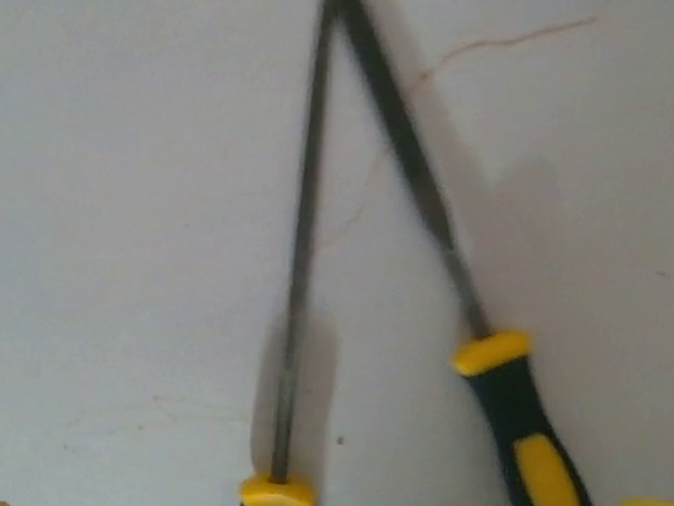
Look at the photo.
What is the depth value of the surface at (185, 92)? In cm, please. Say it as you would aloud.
Fifteen centimetres

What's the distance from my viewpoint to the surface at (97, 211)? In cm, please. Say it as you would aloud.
Fifteen centimetres

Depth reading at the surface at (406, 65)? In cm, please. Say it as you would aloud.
Fifteen centimetres

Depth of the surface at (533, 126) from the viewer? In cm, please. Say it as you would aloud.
Fifteen centimetres

